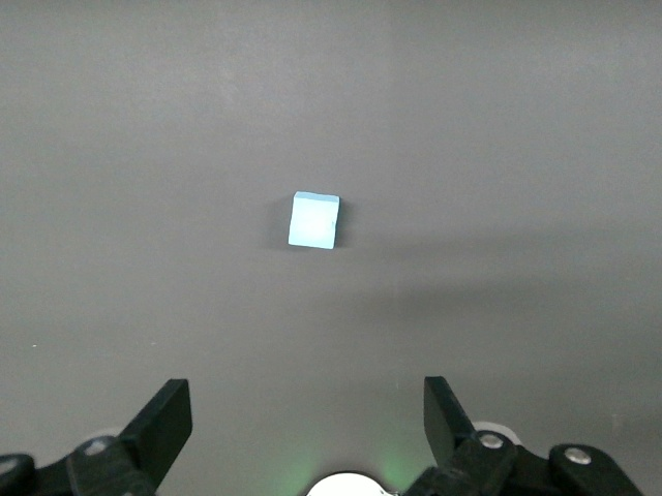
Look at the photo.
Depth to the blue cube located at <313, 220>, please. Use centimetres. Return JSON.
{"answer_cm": 51.6}
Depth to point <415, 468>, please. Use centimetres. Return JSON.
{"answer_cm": 67.4}
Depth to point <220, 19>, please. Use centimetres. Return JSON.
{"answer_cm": 50.4}
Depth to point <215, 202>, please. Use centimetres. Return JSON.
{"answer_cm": 56.3}
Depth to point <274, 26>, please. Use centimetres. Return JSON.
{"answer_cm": 50.5}
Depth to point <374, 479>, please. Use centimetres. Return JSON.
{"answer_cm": 68.0}
